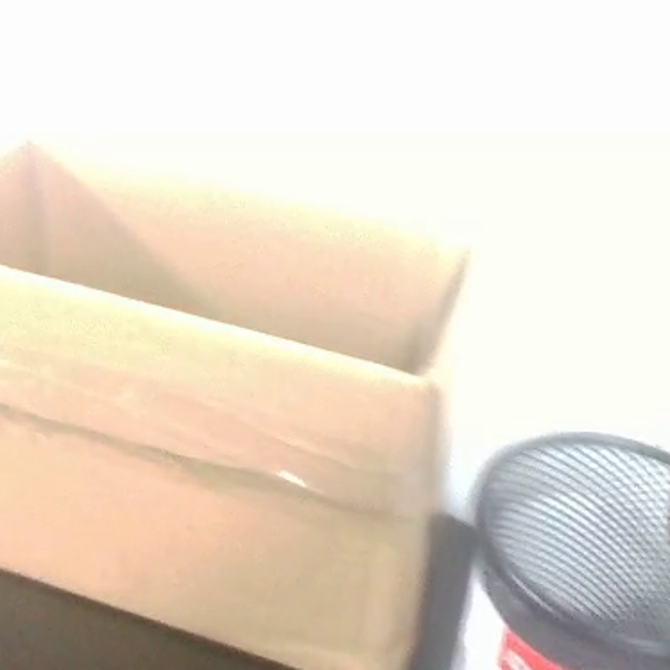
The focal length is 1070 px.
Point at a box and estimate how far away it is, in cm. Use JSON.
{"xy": [165, 409], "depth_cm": 36.1}
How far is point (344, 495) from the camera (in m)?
0.348
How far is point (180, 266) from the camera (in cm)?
47.1
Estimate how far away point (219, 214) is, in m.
0.455
